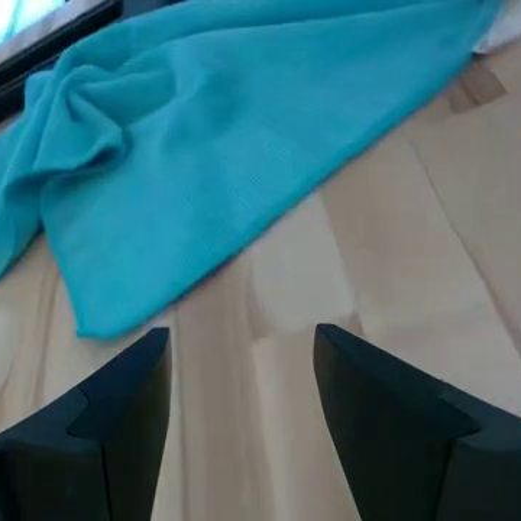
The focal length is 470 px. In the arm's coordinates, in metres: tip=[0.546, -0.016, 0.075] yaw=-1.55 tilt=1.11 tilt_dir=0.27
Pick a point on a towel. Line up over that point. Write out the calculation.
Towel: pixel (200, 110)
Where the gripper would land: (323, 445)
Error right in the image ~ -0.032 m
Error up in the image ~ 0.191 m
Image right, in the arm's axes = (cos(yaw), sin(yaw)) = (cos(-1.55), sin(-1.55)) = (0.021, -1.000)
Image up, in the arm's axes = (-sin(yaw), cos(yaw)) = (1.000, 0.021)
Move = error right * image right + error up * image up = -0.032 * (0.021, -1.000) + 0.191 * (1.000, 0.021) = (0.190, 0.036) m
Goal = tip + move = (0.546, -0.016) + (0.190, 0.036) = (0.736, 0.020) m
Distance to move = sqrt(0.190**2 + 0.036**2) = 0.193 m
Lined up before the move (within 0.02 m)? 0.193 >= 0.02, so no
